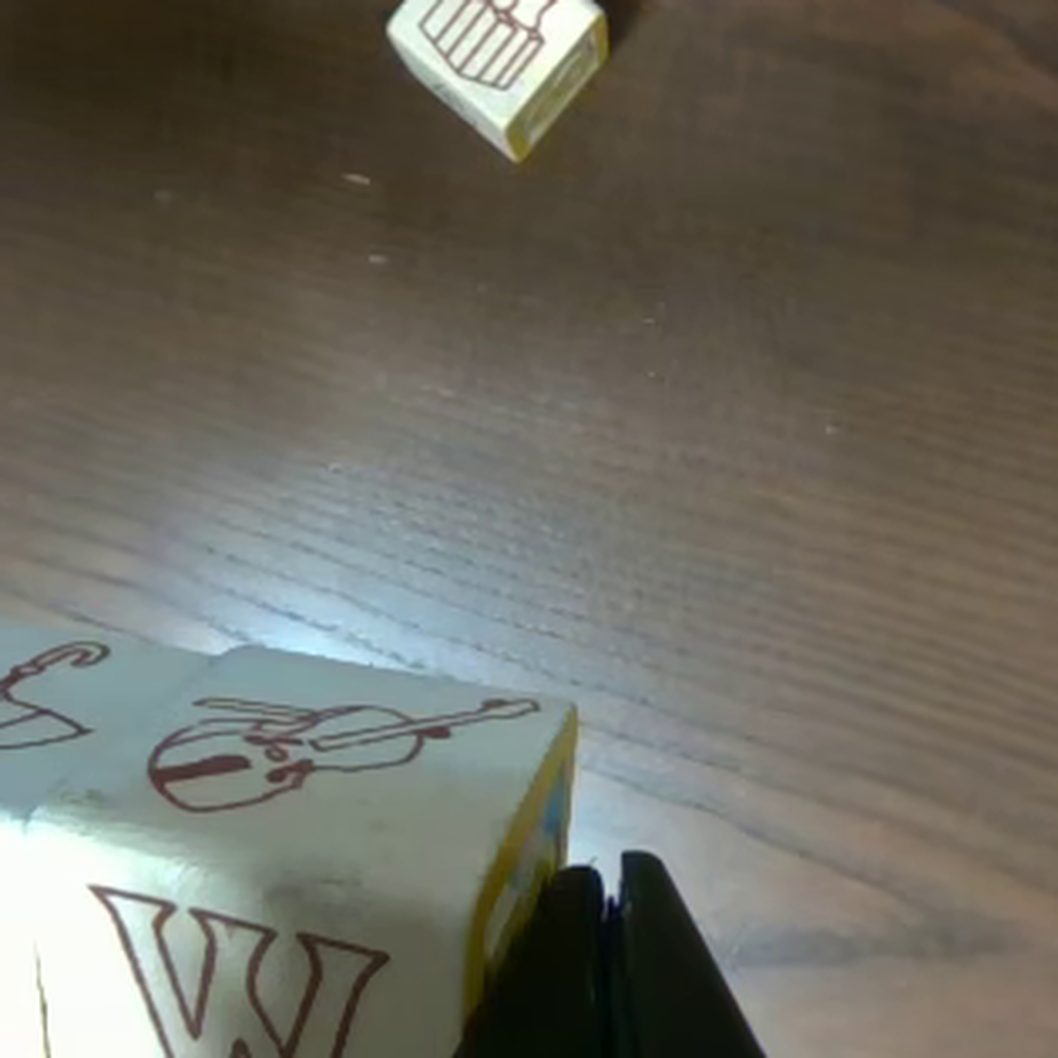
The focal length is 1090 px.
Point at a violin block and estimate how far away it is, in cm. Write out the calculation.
Position in the image: (297, 868)
Edges: (38, 906), (532, 906)
Span in pixels = 532 - 38 = 494 px
Physical span ≈ 3.6 cm
Distance = focal length * physical span / span in pixels = 1090 * 3.6 / 494 = 7.9 cm
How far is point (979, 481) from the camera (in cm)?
24.0
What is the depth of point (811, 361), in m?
0.238
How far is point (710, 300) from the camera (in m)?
0.238
